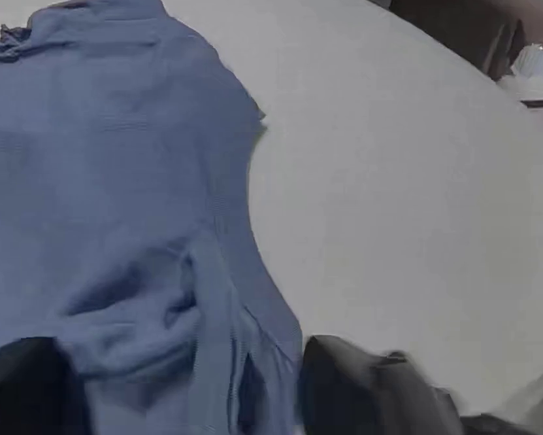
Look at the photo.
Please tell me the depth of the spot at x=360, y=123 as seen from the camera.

289 mm, roughly.

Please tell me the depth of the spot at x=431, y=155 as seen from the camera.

274 mm, roughly.

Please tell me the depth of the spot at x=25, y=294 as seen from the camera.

132 mm, roughly.

